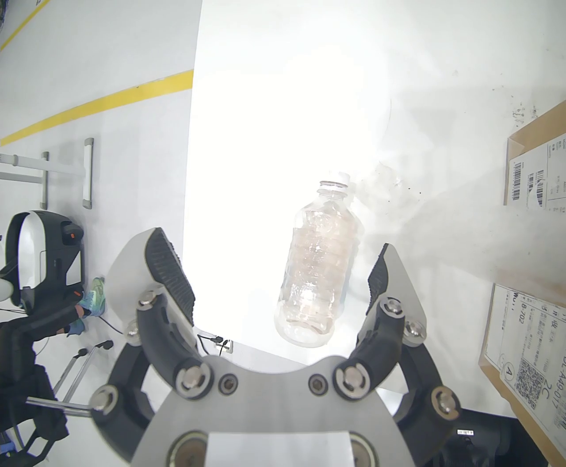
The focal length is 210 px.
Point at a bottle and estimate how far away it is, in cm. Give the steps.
Location: (323, 240)
Edge pixels: (300, 346), (337, 172)
Size in pixels = sqrt((337 - 300)**2 + (346 - 172)**2) = 178 px
Real size ~ 18.1 cm
Depth = focal length * real size / size in pixels = 210 * 18.1 / 178 = 21.4 cm
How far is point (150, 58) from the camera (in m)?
1.167
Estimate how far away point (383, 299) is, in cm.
8.7
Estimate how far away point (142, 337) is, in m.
0.072
